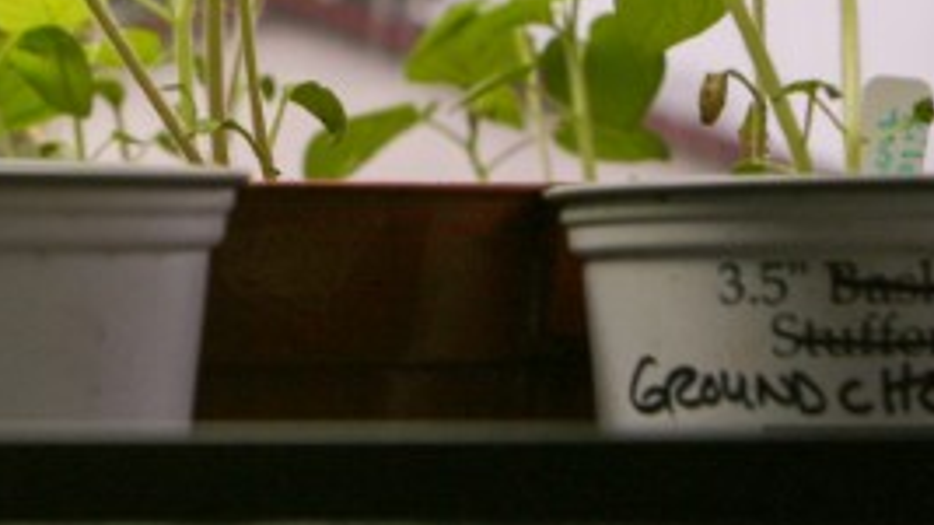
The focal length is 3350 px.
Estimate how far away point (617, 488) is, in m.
0.41
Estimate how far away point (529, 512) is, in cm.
40.9
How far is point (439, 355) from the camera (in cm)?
53.5
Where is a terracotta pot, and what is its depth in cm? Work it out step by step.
Position in the image: (393, 306)
Endpoints: (208, 306), (582, 309)
Span in the image = √((582 - 208)² + (309 - 306)²) = 374 px
Physical span ≈ 5.9 cm
Distance = focal length × physical span / span in the image = 3350 × 5.9 / 374 = 52.8 cm
